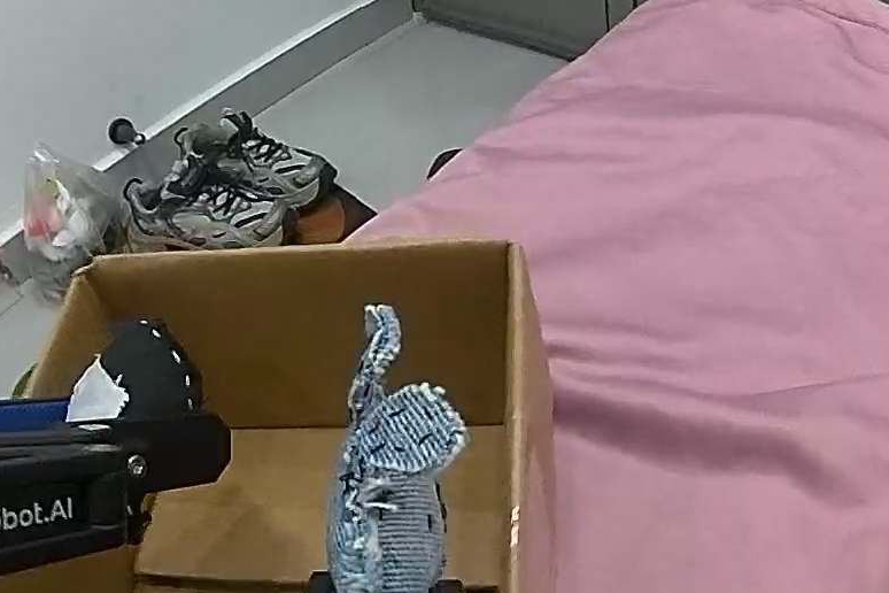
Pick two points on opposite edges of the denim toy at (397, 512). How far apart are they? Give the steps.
Physical size ≈ 1.8 cm
Endpoints: (329, 501), (445, 521)
Size in pixels = sqrt((445 - 329)^2 + (521 - 501)^2) = 118 px
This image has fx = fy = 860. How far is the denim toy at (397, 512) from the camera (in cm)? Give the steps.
Distance = focal length * physical size / size in pixels = 860 * 1.8 / 118 = 13.1 cm
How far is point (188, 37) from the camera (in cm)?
131.2
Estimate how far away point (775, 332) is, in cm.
33.2
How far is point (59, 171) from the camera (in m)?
1.11
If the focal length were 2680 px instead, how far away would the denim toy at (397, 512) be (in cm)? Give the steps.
Distance = focal length * physical size / size in pixels = 2680 * 1.8 / 118 = 40.9 cm
